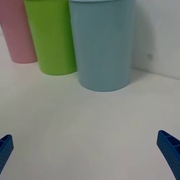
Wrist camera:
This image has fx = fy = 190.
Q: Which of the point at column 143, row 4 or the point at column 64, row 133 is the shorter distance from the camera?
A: the point at column 64, row 133
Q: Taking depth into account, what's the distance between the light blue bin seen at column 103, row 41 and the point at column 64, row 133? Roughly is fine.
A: 0.22 metres
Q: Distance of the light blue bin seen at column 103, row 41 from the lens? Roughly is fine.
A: 0.43 metres
